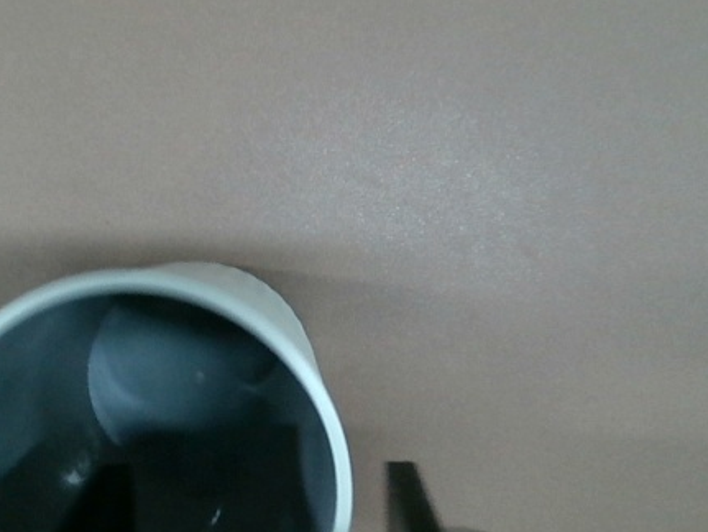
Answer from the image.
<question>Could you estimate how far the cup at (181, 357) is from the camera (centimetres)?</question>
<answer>The depth is 19.4 cm.</answer>
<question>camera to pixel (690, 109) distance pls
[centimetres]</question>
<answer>Looks like 21.0 cm.</answer>
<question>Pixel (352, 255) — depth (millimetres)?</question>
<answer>Its depth is about 201 mm.</answer>
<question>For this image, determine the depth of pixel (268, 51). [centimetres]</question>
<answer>About 19.5 cm from the camera.</answer>
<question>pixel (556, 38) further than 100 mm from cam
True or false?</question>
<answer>true</answer>
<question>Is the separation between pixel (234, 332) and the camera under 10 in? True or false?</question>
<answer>true</answer>
